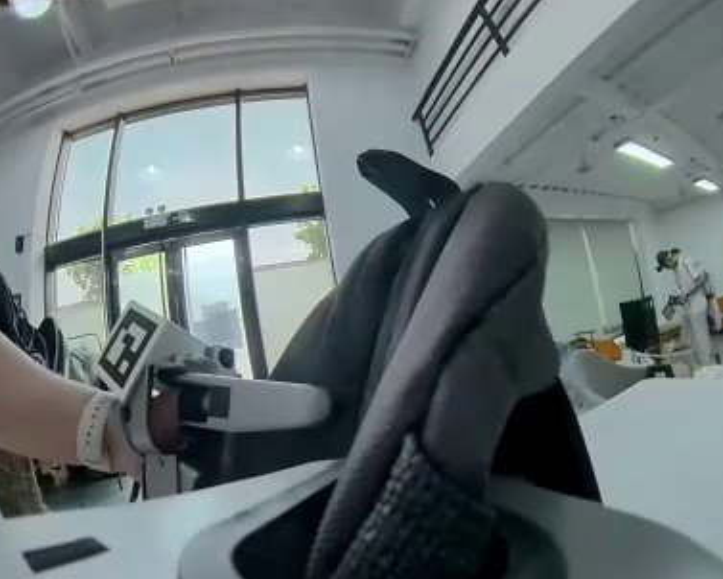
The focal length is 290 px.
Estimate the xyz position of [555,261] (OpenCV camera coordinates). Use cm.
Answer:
(278.0, -44.2, 363.6)

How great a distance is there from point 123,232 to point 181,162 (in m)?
1.08

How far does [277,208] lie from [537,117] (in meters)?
2.71

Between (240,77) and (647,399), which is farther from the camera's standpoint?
(240,77)

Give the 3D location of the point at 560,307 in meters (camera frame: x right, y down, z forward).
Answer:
(2.803, 0.223, 3.512)

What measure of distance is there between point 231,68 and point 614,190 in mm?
6030

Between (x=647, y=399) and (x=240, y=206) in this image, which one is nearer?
(x=647, y=399)

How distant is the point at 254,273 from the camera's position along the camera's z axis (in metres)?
3.12

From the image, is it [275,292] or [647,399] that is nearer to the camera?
[647,399]

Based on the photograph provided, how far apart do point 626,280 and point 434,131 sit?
4321 millimetres

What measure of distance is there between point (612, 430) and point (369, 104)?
13.219 feet

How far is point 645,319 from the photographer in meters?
2.99

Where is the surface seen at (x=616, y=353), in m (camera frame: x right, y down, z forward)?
(3.557, 0.850, 3.093)

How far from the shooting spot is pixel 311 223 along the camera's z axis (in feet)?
10.99

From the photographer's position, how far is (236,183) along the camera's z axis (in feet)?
10.50

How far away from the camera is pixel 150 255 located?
2.89 m

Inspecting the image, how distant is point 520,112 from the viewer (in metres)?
1.71

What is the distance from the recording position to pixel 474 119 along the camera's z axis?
2.20m

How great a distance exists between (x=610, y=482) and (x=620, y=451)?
111 mm

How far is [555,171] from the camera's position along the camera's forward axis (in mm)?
3098

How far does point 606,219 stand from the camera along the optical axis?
4.03m
